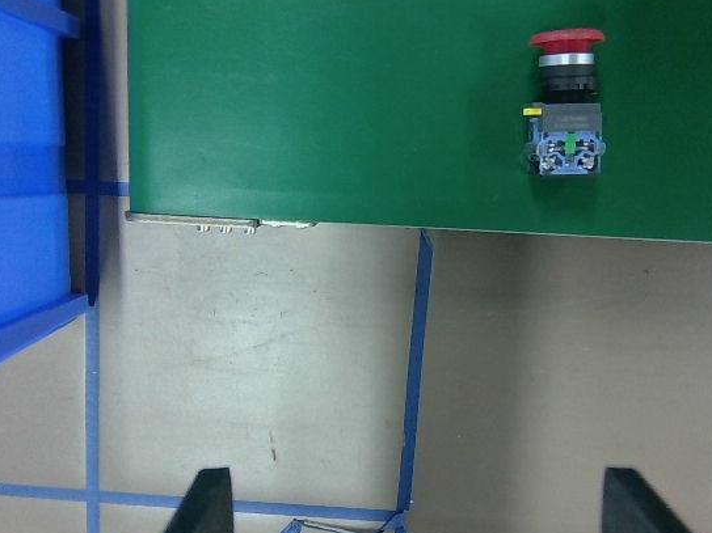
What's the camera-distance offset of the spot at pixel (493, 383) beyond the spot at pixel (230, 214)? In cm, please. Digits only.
9
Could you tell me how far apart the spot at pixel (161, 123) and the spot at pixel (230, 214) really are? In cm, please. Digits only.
7
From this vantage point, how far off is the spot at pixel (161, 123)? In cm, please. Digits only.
36
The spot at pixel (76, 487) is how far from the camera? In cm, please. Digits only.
48
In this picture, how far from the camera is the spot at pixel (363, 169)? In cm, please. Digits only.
36
